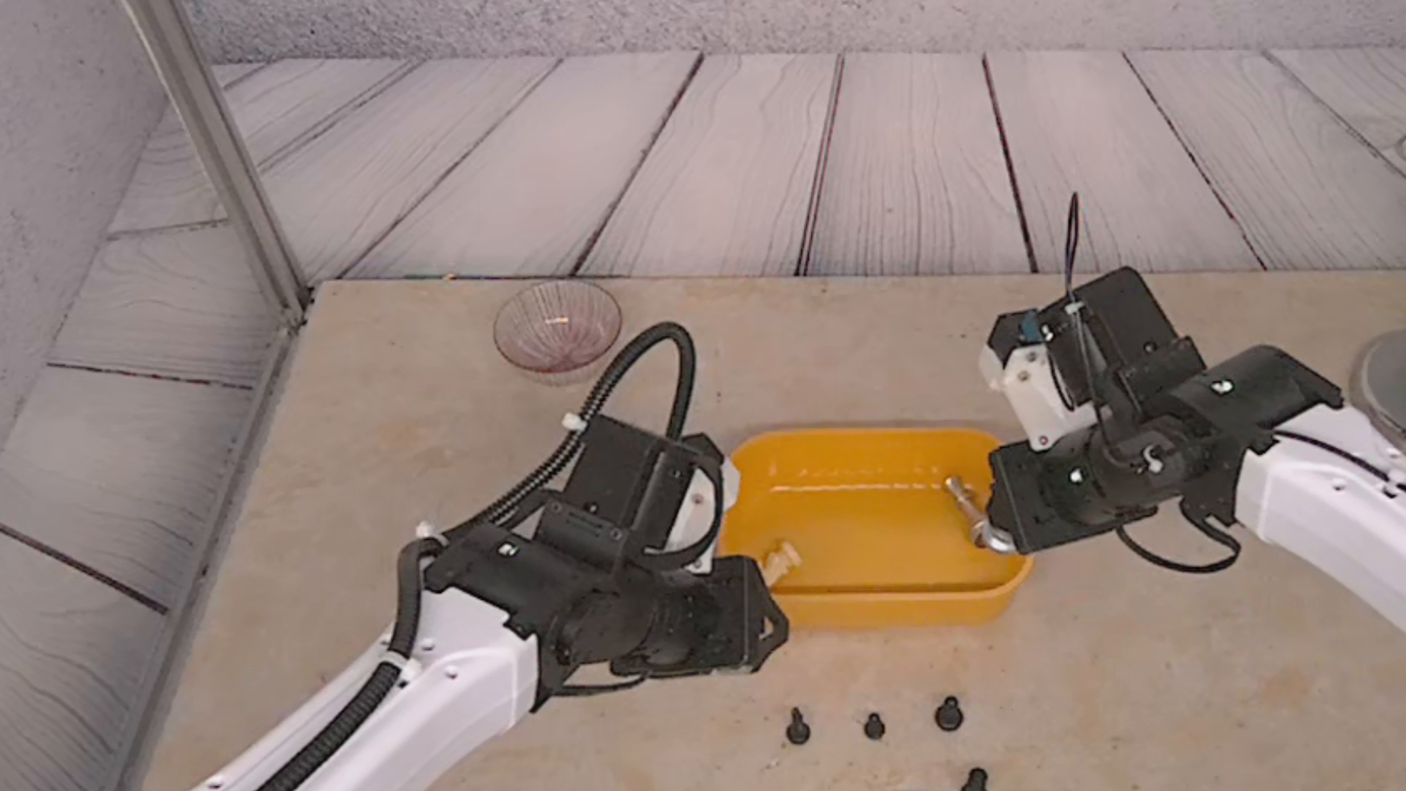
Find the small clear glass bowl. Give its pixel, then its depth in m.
(555, 330), 1.183 m
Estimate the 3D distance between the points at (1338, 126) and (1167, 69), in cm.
17.3
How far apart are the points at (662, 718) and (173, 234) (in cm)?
58.6
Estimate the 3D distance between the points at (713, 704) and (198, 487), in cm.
51.6
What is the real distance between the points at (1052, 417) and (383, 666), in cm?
42.1
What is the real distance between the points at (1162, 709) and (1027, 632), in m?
0.115
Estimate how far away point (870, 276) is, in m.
1.265
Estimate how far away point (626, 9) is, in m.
1.048
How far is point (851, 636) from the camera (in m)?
0.992
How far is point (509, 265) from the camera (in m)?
1.266
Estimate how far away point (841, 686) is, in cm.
96.7
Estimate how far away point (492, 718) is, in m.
0.563
